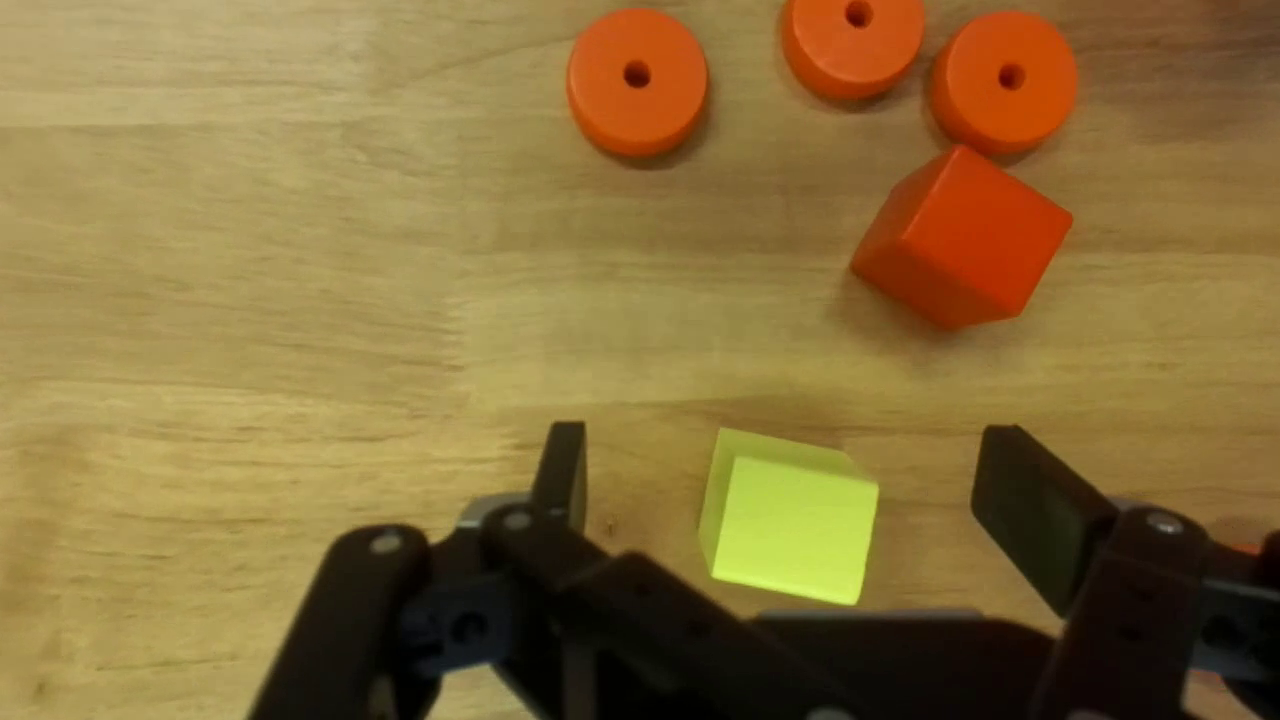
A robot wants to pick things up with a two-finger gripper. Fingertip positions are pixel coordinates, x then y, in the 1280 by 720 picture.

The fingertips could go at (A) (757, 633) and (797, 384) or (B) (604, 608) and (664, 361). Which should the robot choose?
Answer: A

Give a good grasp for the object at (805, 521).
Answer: [[663, 483], [883, 526]]

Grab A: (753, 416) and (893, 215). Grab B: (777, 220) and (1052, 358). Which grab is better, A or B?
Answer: B

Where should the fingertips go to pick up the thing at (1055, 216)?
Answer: [[869, 355], [998, 153]]

